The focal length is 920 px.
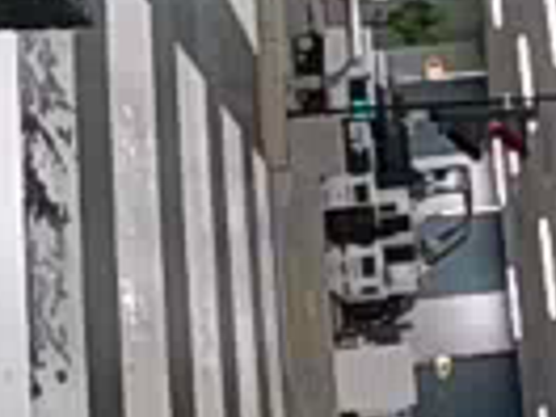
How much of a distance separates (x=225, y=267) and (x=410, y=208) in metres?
5.47

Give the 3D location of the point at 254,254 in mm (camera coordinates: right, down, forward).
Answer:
(-123, 292, 5782)

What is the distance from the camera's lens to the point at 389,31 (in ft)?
37.91

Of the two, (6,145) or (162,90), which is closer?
(6,145)

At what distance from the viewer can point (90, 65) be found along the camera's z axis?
317.1cm

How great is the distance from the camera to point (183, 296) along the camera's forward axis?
4.01 meters

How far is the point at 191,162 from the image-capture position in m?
4.45

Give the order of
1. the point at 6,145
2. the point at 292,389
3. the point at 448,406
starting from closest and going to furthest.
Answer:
the point at 6,145, the point at 292,389, the point at 448,406

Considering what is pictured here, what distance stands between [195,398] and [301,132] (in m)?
3.27

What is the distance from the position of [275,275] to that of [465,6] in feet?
19.90

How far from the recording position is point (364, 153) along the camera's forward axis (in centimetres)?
925.0

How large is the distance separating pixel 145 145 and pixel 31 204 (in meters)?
1.18

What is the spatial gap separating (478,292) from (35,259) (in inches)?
389.07

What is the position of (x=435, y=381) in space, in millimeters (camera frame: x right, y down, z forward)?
(2119, 2307, 11965)

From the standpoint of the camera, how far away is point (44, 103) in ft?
9.04

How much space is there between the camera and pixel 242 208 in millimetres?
5521

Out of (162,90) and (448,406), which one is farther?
(448,406)

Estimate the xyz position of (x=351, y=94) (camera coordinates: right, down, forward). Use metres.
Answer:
(0.618, -0.917, 7.456)

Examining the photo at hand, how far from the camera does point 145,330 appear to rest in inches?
134.96

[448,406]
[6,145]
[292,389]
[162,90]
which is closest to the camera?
[6,145]

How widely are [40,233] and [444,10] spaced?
9.49 meters

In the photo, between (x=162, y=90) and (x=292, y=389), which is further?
(x=292, y=389)

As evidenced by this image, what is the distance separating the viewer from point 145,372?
3373mm
